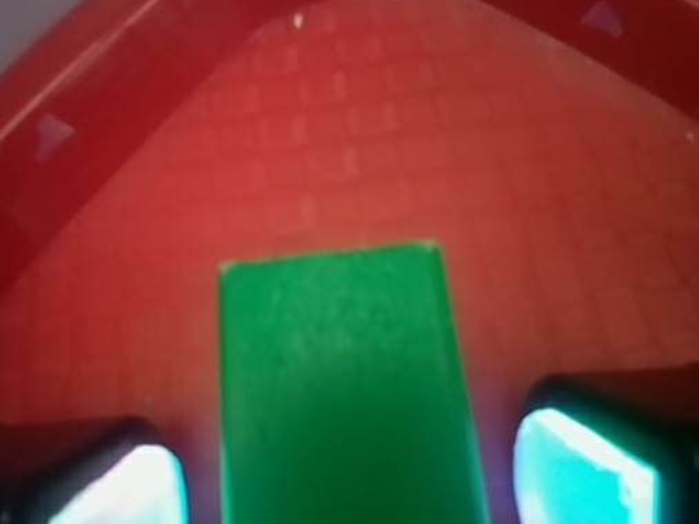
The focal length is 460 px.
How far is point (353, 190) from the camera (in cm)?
8.3
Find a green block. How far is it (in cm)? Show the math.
Pixel: (352, 472)
Edge pixels: (222, 427), (470, 412)
Span in the image = √((470 - 222)² + (427 - 412)²) = 248 px
Actual span ≈ 2.9 cm
Depth = focal length · actual span / span in the image = 460 · 2.9 / 248 = 5.4 cm
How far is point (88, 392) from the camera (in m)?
0.07
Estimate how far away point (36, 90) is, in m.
0.07
